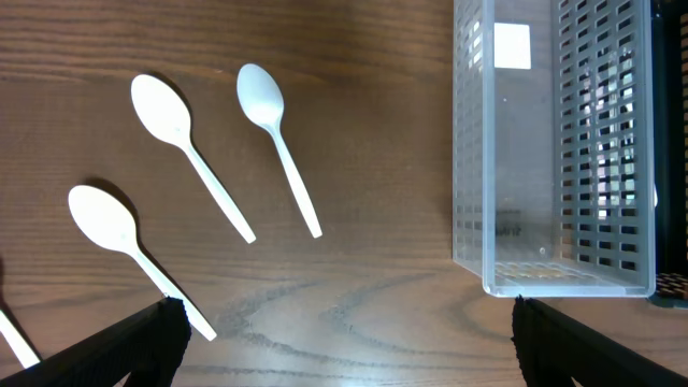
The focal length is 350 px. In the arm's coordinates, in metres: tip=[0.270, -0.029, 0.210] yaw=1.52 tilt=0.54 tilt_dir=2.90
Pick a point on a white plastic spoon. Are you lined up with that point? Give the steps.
White plastic spoon: at (103, 218)
Going straight down, the gripper lands at: (316, 250)
Error right in the picture ≈ -0.178 m
Error up in the picture ≈ 0.026 m
Picture right, in the arm's axes = (cos(yaw), sin(yaw)) = (cos(1.52), sin(1.52)) = (0.051, 0.999)
Picture up, in the arm's axes = (-sin(yaw), cos(yaw)) = (-0.999, 0.051)
Move = error right × picture right + error up × picture up = -0.178 × (0.051, 0.999) + 0.026 × (-0.999, 0.051) = (-0.035, -0.176) m
Target = tip + move = (0.270, -0.029) + (-0.035, -0.176) = (0.235, -0.205) m
Length of the move = √((-0.035)² + (-0.176)²) = 0.179 m
Lined up (within 0.02 m)? 0.179 ≥ 0.02, so no
